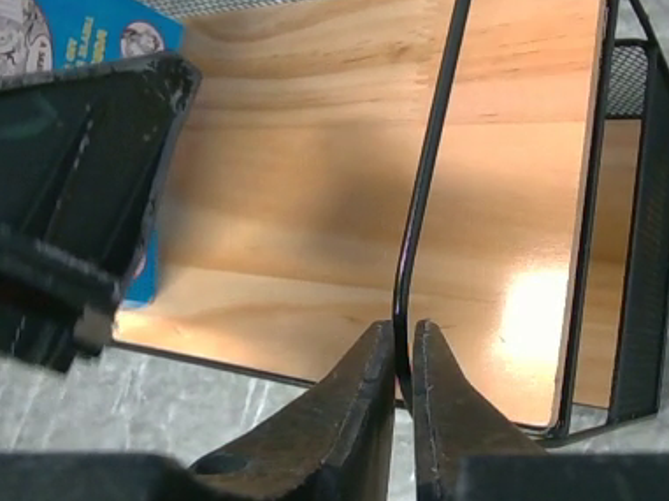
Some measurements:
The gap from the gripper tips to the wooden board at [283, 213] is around 13.7cm.
